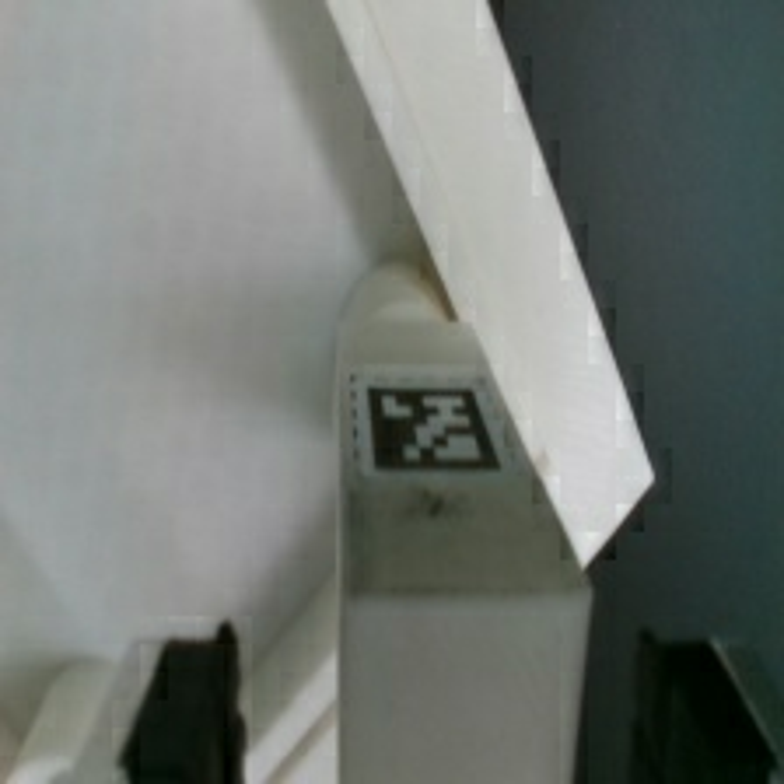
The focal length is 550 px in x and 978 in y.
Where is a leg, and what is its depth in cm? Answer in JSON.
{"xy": [449, 526], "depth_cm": 7.5}
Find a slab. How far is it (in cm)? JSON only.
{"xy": [159, 281], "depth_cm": 14.6}
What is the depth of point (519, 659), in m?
0.067
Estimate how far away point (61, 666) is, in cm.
16.6
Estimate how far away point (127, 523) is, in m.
0.158
